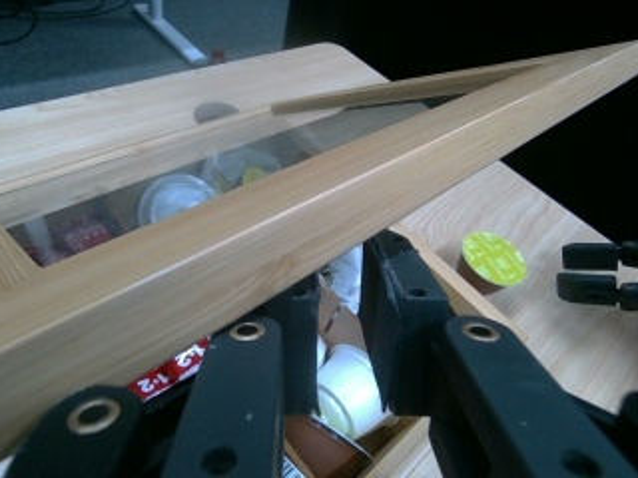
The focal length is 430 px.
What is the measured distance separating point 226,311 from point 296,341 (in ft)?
0.051

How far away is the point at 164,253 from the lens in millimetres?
69

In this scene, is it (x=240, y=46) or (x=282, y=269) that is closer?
(x=282, y=269)

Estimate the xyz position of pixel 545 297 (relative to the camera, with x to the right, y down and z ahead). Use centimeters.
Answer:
(19.5, 5.1, 38.3)

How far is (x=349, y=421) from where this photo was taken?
21.9 centimetres

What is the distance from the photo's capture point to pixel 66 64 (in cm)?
147.5

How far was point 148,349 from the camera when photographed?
65 mm

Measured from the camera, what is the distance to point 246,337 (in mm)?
70

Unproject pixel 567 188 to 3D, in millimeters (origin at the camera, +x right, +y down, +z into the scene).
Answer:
(451, -93, 811)

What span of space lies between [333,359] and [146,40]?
1.843 meters

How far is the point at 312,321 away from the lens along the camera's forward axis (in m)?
0.081

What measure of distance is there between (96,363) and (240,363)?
21 millimetres

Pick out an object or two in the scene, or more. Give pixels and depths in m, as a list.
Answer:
- raised lid (272, 234): 0.075 m

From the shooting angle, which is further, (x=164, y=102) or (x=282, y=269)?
(x=164, y=102)

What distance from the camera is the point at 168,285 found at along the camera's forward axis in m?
0.065

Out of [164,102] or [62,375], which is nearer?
[62,375]

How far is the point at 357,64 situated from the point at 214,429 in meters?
0.584

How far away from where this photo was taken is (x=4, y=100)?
1.287 m
